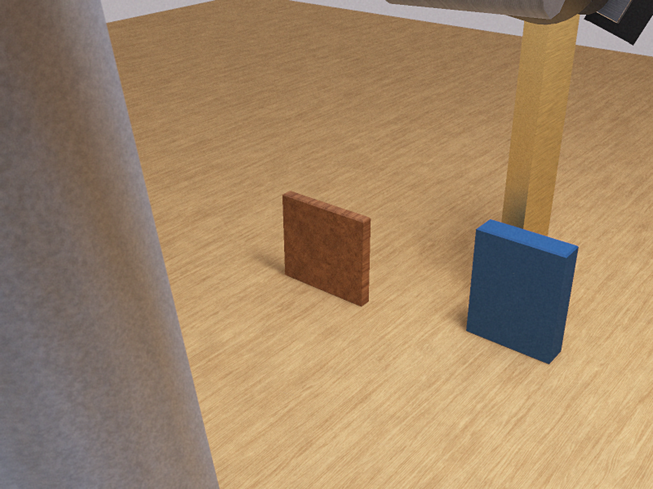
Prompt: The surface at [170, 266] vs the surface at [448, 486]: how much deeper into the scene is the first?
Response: 0.75 m behind.

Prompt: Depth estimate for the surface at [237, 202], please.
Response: Its depth is about 2.59 m.

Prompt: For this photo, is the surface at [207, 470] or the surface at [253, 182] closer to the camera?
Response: The surface at [207, 470], it seems.

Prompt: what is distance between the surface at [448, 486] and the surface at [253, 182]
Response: Around 1.53 m.

